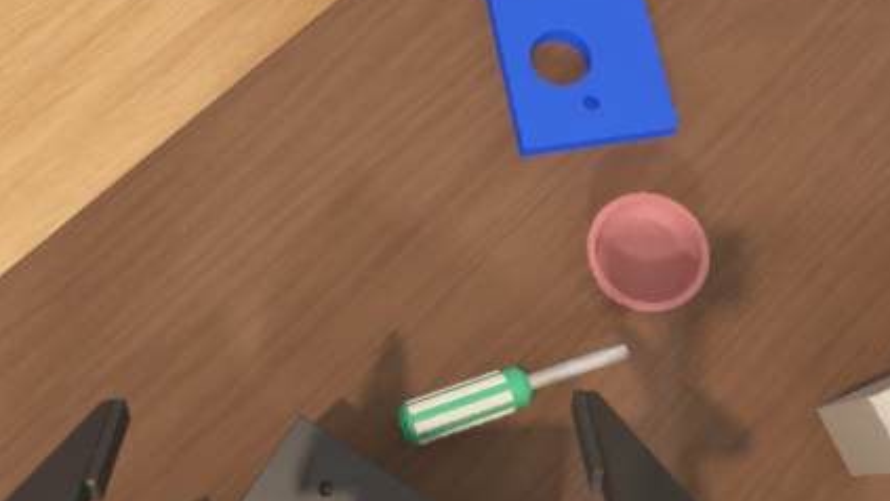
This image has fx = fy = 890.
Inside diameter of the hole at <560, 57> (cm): 3.0
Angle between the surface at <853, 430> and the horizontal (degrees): 90
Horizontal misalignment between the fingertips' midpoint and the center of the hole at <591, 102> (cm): 19.9
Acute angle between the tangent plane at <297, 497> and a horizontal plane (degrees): 0
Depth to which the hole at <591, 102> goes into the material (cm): 0.5
